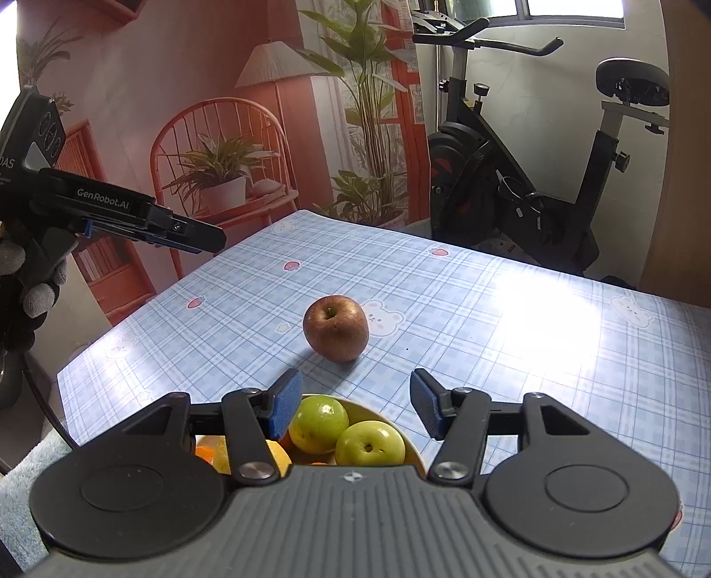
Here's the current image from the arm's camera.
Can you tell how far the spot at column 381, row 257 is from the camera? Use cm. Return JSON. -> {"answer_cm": 49.2}
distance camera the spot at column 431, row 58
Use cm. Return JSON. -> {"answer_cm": 120.9}
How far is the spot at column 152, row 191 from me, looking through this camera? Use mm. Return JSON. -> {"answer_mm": 793}
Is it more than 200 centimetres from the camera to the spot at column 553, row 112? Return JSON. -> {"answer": false}
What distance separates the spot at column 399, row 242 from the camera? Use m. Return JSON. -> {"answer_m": 0.528}
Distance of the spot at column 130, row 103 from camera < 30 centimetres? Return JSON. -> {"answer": false}
